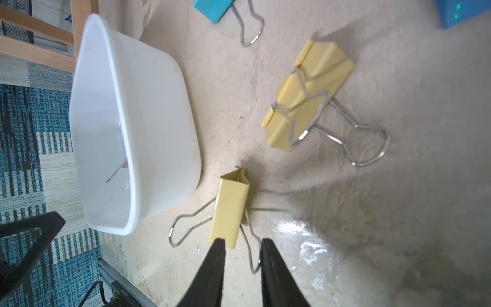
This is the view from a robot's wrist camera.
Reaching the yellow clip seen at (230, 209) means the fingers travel 0.9 cm left, 0.5 cm up and 2.4 cm forward.
